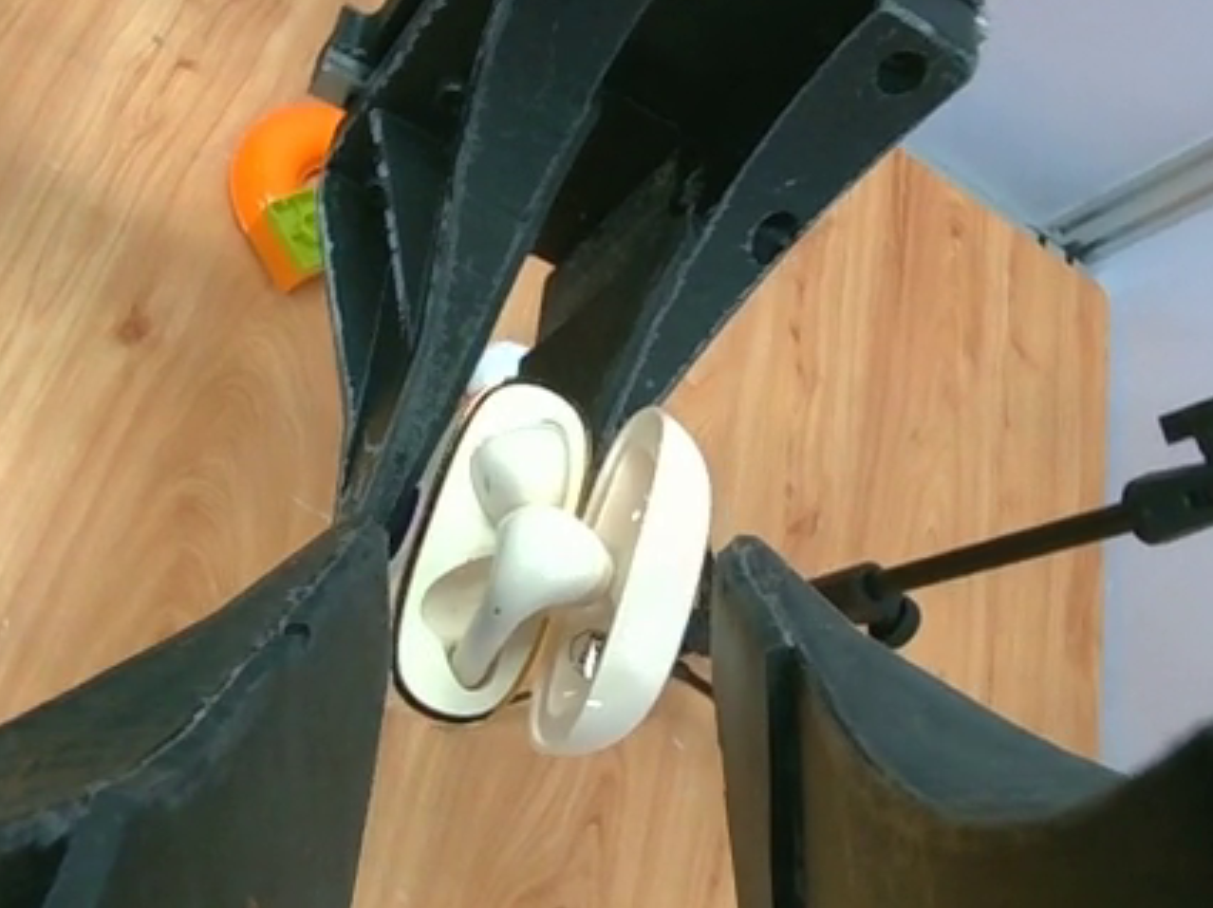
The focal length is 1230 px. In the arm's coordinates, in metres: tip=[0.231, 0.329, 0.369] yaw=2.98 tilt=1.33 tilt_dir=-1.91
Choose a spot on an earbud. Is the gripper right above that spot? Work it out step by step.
Earbud: at (553, 570)
Going straight down, the gripper lands at: (432, 606)
Gap right in the image ≈ 0.012 m
Gap up in the image ≈ 0.004 m
Image right, in the arm's axes = (cos(yaw), sin(yaw)) = (cos(2.98), sin(2.98)) = (-0.987, 0.161)
Image up, in the arm's axes = (-sin(yaw), cos(yaw)) = (-0.161, -0.987)
Move = gap right * image right + gap up * image up = 0.012 * (-0.987, 0.161) + 0.004 * (-0.161, -0.987) = (-0.012, -0.002) m
Target = tip + move = (0.231, 0.329) + (-0.012, -0.002) = (0.219, 0.327) m
Length of the move = sqrt((-0.012)^2 + (-0.002)^2) = 0.012 m
Lined up (within 0.02 m)? 0.012 < 0.02, so yes
